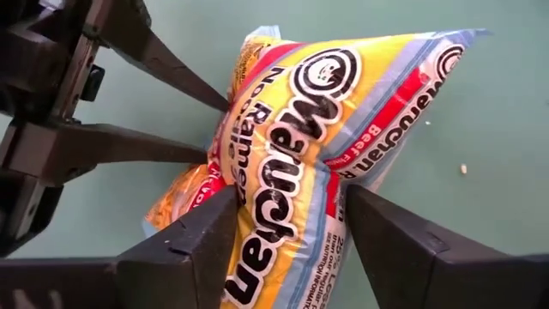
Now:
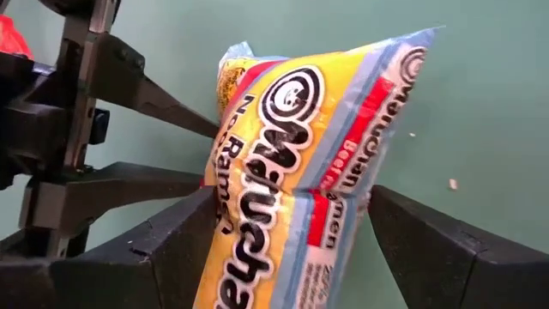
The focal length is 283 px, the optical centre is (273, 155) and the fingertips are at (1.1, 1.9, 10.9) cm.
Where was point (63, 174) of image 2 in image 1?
[51, 120]
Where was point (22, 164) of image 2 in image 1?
[10, 99]
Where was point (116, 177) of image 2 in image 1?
[110, 131]
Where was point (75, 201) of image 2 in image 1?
[63, 148]
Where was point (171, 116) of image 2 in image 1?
[178, 78]
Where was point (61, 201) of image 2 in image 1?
[49, 145]
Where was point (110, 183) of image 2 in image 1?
[106, 135]
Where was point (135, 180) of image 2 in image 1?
[131, 137]
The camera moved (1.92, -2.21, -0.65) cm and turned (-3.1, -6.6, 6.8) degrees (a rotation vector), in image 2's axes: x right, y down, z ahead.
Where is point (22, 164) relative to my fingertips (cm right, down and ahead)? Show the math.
Same point in image 1: (10, 99)
Lens distortion: small
With the camera's turn undone = (10, 99) rotated by (3.1, 6.6, -6.8) degrees = (58, 116)
Disparity in y = 116 - 164 = -48 px
Pixels from centre = 116 - 155 = -39 px
Depth = (focal length * move down - pixels from centre * move ahead) / disparity = (283 * (-2.21) - (-39) * (-0.65)) / (-48) = (-625.43 - 25.35) / (-48) = -650.78 / (-48) = 13.6 cm
Right of the camera: about -12.3 cm
Down from the camera: about 0.4 cm
From the fingertips = (right, down, depth) - fingertips = (-12.3, 0.4, 13.6) - (1.1, 1.9, 10.9) = (-13.4, -1.5, 2.7) cm
Between the fingers? no
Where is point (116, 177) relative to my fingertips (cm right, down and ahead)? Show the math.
Same point in image 1: (110, 131)
Lens distortion: small
With the camera's turn undone = (110, 131) rotated by (3.1, 6.6, -6.8) degrees = (148, 134)
Disparity in y = 134 - 177 = -43 px
Pixels from centre = 134 - 155 = -21 px
Depth = (focal length * move down - pixels from centre * move ahead) / disparity = (283 * (-2.21) - (-21) * (-0.65)) / (-43) = (-625.43 - 13.65) / (-43) = -639.08 / (-43) = 14.9 cm
Right of the camera = (x - centre x) * depth / focal length = (116 - 273) * 14.9 / 283 = -8.3 cm
Down from the camera = (y - centre y) * depth / focal length = (177 - 155) * 14.9 / 283 = 1.2 cm
From the fingertips = (right, down, depth) - fingertips = (-8.3, 1.2, 14.9) - (1.1, 1.9, 10.9) = (-9.4, -0.7, 4.0) cm
Between the fingers? no
